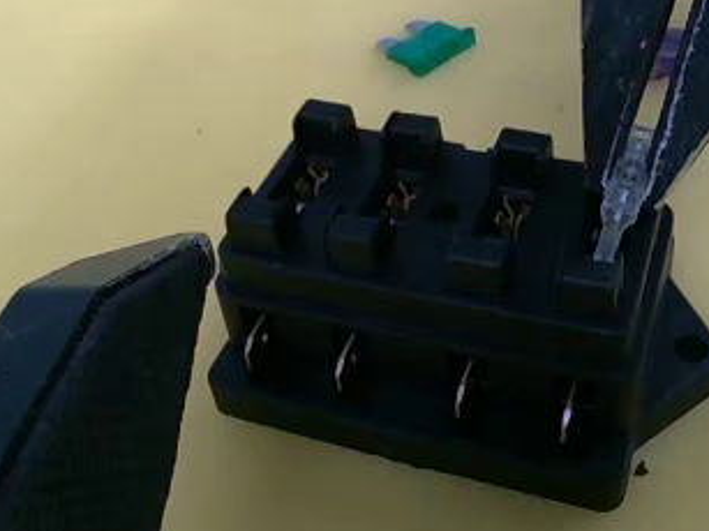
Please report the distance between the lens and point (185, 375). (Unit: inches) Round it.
4 inches
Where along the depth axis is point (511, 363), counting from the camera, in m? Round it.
0.13 metres
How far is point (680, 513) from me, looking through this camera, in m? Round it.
0.13 metres
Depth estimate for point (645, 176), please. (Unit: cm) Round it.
11 centimetres
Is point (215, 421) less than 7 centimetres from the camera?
no
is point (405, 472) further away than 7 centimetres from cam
yes
